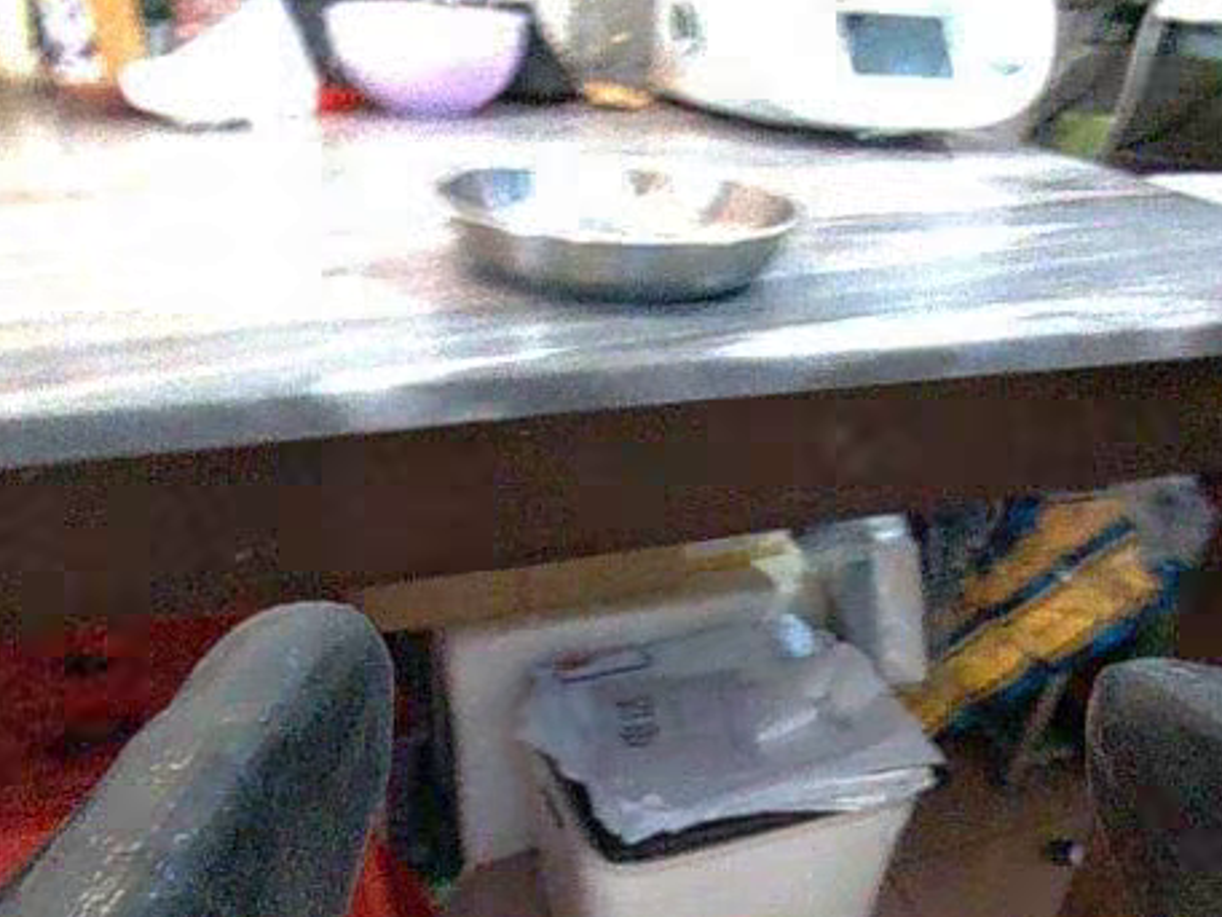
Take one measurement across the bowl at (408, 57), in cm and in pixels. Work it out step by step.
Real span ≈ 13.2 cm
Edge pixels: (336, 57), (521, 57)
Span in the image = 521 − 336 = 185 px
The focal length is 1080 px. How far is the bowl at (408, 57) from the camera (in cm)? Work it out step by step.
Depth = focal length × real span ÷ span in the image = 1080 × 13.2 ÷ 185 = 77.1 cm
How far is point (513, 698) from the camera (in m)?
1.025
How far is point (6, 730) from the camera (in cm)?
58.2
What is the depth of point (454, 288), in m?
0.432
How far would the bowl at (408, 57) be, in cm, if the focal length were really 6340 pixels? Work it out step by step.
Depth = focal length × real span ÷ span in the image = 6340 × 13.2 ÷ 185 = 452.4 cm
